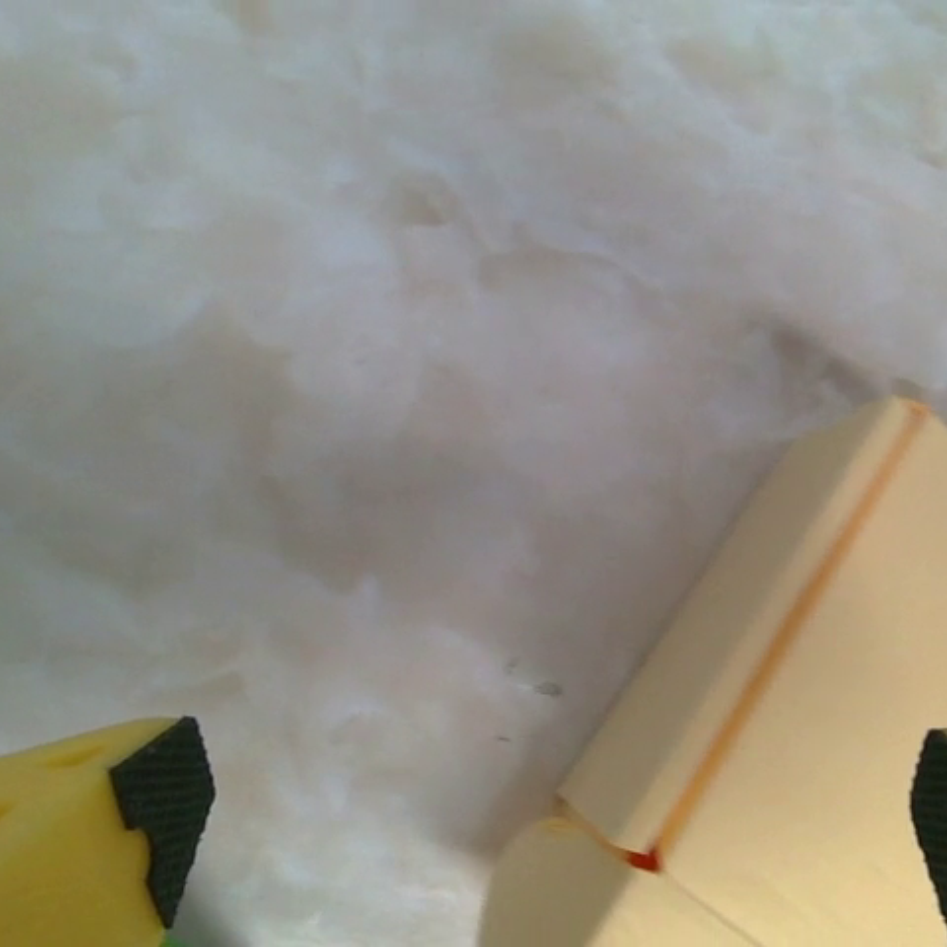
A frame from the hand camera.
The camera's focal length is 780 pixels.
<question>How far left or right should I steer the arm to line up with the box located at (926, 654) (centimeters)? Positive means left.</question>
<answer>-6.8</answer>
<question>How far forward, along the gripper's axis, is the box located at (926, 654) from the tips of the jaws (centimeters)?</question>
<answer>4.5</answer>
